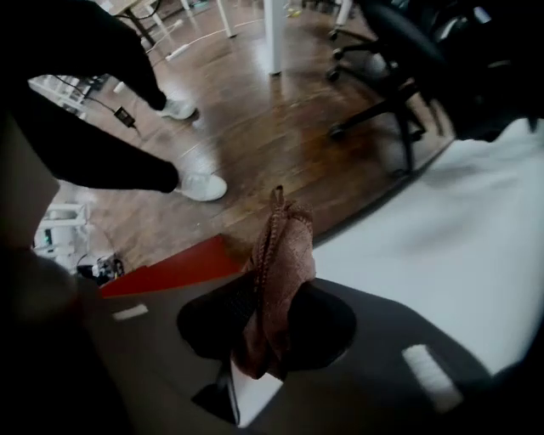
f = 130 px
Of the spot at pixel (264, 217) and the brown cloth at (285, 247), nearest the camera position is the brown cloth at (285, 247).
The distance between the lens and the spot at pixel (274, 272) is 3.5 in.
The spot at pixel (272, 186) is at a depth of 25.5 in.
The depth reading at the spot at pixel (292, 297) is 3.1 in.
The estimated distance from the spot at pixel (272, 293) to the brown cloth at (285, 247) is 1.4 in.
